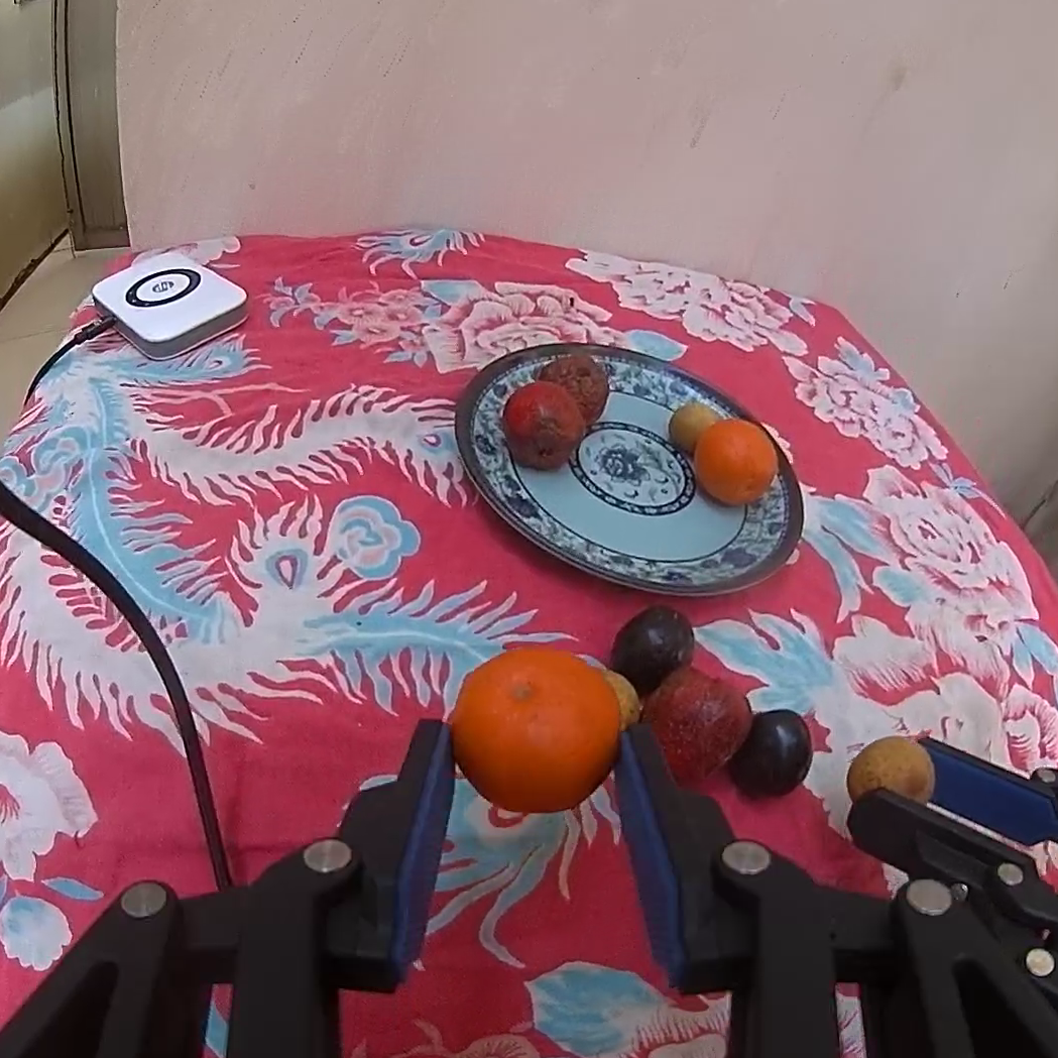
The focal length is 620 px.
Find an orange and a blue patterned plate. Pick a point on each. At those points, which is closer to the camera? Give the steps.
Orange: pixel (535, 721), depth ≈ 11.0 cm
Blue patterned plate: pixel (624, 512), depth ≈ 23.4 cm
Comparison: 11.0 < 23.4
Closer to the camera: orange
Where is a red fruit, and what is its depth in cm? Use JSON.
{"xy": [697, 717], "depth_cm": 15.6}
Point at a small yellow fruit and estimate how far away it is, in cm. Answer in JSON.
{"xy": [697, 417], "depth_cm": 25.3}
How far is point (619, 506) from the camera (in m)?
0.23
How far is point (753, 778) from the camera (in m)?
0.16
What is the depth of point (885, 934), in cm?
6.3
